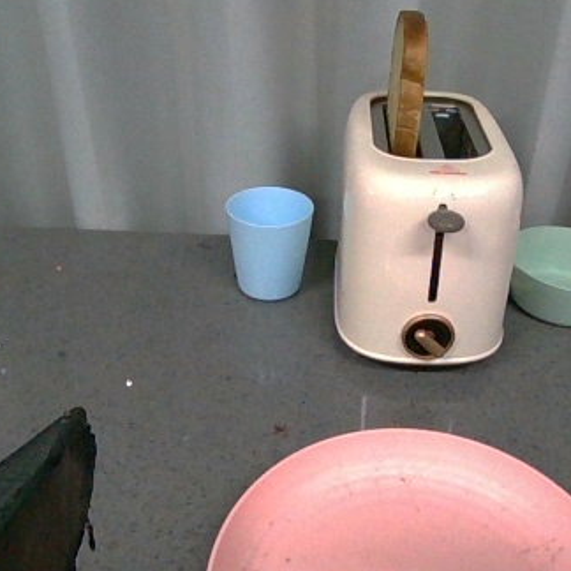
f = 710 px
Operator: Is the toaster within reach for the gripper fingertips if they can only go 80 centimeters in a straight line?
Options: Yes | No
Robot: Yes
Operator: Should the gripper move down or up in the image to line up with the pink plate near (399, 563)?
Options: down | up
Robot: down
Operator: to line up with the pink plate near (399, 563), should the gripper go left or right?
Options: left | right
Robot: right
